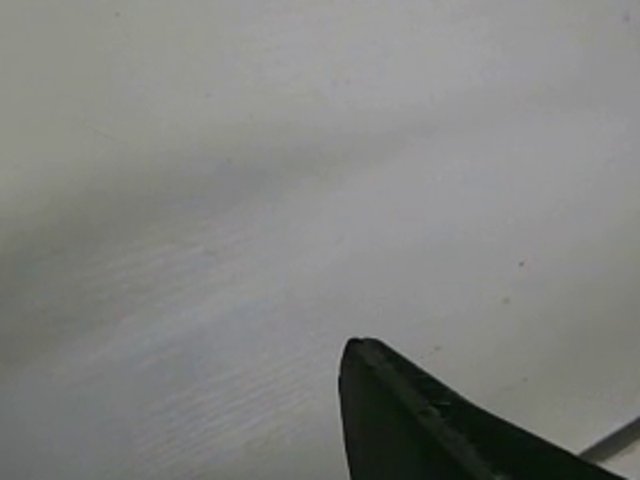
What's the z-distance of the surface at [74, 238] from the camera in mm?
230 mm

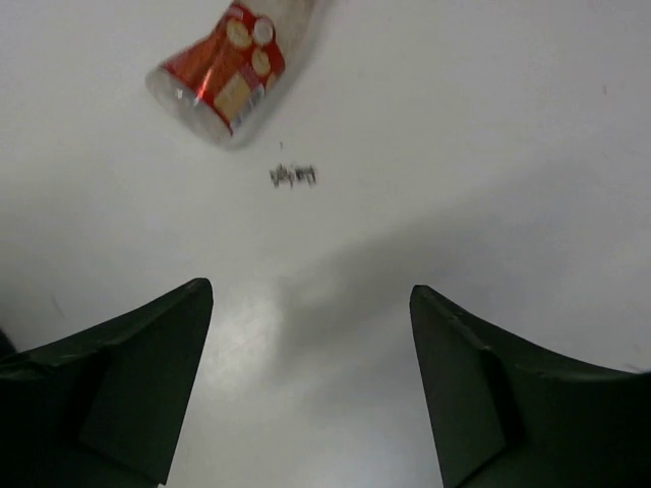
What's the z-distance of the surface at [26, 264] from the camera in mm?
256 mm

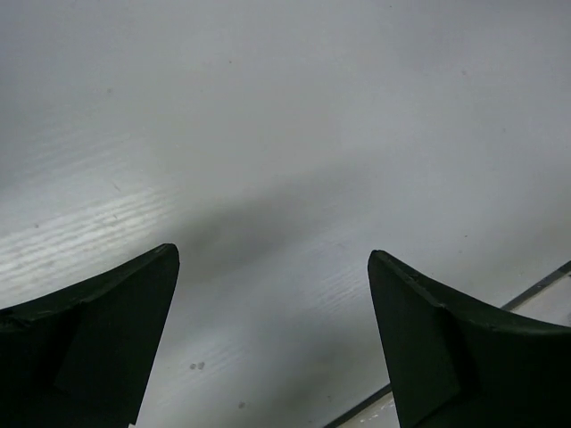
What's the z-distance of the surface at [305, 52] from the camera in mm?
252 mm

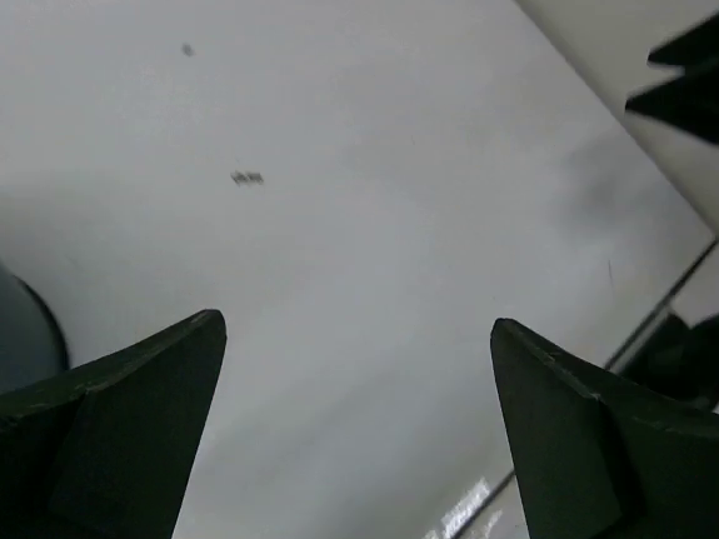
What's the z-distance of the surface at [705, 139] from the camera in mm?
381 mm

